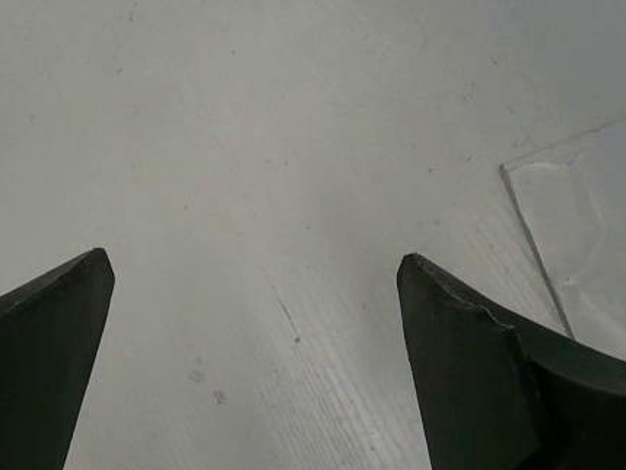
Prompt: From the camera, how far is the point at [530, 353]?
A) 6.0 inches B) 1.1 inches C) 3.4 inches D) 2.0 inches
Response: C) 3.4 inches

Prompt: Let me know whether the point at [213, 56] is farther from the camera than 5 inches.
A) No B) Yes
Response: B) Yes

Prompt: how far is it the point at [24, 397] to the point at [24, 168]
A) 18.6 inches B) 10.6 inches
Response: B) 10.6 inches

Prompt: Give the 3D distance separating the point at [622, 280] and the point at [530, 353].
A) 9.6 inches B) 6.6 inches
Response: B) 6.6 inches

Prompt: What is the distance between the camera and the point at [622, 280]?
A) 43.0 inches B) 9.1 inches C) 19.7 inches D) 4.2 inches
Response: B) 9.1 inches

